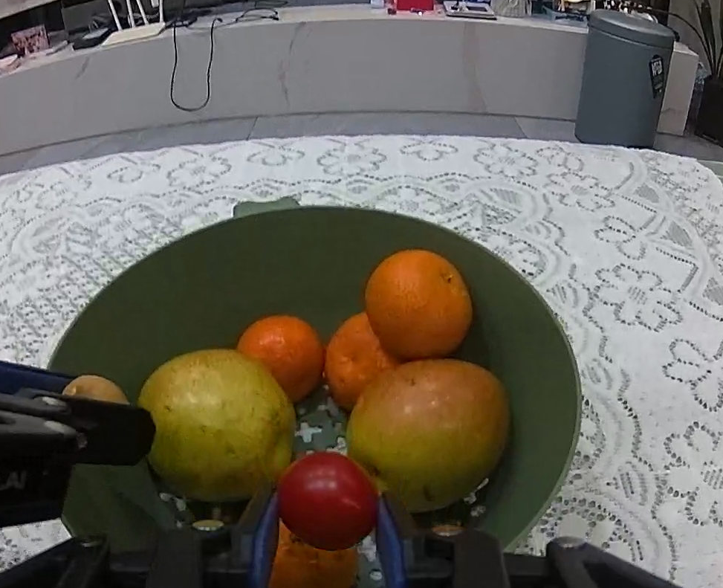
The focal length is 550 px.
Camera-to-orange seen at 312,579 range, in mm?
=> 171 millimeters
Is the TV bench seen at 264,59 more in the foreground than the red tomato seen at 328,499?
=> No
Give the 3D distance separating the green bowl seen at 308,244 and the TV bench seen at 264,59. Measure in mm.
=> 1494 millimeters
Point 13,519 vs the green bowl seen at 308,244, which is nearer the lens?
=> Point 13,519
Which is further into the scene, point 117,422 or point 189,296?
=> Point 189,296
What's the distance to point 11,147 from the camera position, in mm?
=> 1710 millimeters
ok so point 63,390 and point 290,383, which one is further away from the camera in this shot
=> Point 290,383
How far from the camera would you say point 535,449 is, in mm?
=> 191 millimeters
